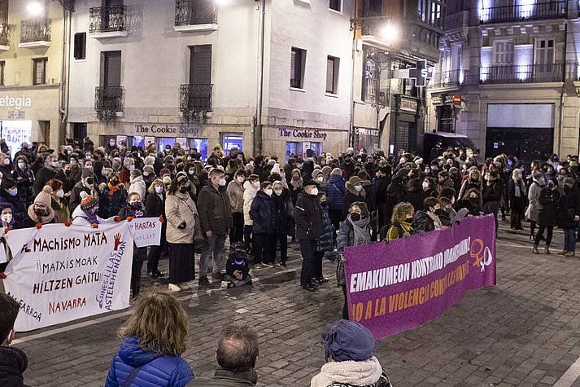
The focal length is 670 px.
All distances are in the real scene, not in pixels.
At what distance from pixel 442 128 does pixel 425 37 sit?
1383 centimetres

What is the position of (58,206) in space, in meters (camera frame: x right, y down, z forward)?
(-3.68, 0.21, 10.62)

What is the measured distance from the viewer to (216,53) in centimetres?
2724

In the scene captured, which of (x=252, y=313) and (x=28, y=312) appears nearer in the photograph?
(x=28, y=312)

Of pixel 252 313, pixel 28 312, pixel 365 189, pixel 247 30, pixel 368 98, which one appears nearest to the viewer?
pixel 28 312

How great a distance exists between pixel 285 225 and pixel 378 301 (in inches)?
228

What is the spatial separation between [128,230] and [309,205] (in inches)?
131

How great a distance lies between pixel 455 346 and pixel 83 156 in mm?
14272

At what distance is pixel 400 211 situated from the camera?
10183 millimetres

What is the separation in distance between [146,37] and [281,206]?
17.8 m

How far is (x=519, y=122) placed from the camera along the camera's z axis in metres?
41.8

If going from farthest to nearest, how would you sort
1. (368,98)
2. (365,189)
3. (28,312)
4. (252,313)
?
(368,98) > (365,189) > (252,313) > (28,312)

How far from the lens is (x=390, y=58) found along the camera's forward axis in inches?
1313

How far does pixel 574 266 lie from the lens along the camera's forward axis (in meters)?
15.2

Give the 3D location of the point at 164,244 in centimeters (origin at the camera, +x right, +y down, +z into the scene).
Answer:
(-252, 102, 1346)

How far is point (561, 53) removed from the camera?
39945 mm

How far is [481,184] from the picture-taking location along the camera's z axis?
18288 mm

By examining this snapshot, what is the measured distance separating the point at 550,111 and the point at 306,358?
36417 millimetres

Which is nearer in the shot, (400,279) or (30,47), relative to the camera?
(400,279)

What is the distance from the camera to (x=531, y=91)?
41.0 metres

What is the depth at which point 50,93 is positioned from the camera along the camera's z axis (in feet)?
105

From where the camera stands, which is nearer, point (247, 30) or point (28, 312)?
point (28, 312)

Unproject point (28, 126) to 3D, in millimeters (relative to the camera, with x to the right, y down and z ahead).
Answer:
(-13120, -3342, 33188)
